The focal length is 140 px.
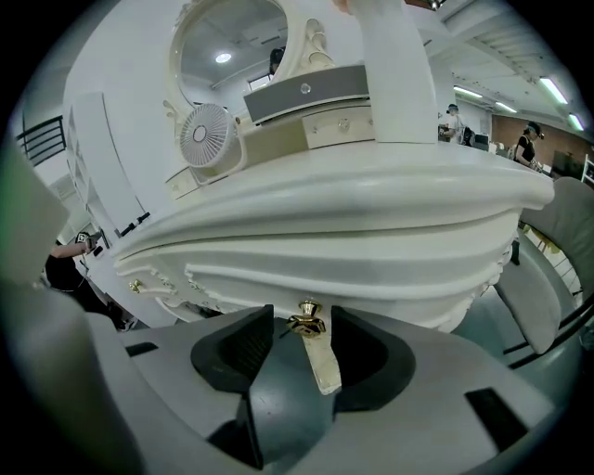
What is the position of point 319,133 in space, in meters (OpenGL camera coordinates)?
(0.049, 0.242, -0.275)

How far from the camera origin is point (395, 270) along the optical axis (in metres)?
0.065

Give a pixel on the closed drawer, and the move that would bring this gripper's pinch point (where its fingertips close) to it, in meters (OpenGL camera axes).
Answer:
(380,283), offset (0.057, 0.026, 0.031)

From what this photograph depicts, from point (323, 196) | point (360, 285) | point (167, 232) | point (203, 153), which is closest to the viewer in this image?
point (323, 196)

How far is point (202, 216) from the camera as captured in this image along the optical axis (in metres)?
0.090

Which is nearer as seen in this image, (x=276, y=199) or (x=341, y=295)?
(x=276, y=199)

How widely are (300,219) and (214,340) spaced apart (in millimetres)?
71

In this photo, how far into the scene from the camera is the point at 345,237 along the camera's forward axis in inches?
2.93

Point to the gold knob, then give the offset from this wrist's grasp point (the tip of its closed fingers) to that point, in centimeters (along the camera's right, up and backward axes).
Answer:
(306, 322), offset (1.3, -1.0, 1.1)

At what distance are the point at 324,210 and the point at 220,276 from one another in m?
0.117

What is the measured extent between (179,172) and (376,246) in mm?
591

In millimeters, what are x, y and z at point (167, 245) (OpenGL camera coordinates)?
(-159, -8, -133)

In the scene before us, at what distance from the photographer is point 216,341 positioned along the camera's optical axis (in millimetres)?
48

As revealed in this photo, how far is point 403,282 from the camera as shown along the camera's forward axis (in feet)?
0.217

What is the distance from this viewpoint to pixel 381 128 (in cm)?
14.6

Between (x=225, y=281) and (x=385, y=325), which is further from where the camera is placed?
(x=225, y=281)

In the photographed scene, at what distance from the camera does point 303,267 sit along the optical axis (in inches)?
3.56

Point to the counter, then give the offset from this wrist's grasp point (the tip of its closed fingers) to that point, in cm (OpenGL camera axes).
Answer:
(371, 190), offset (3.7, 7.3, 5.4)

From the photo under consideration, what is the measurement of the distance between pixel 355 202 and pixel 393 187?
0.017m

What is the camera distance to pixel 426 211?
0.050 metres
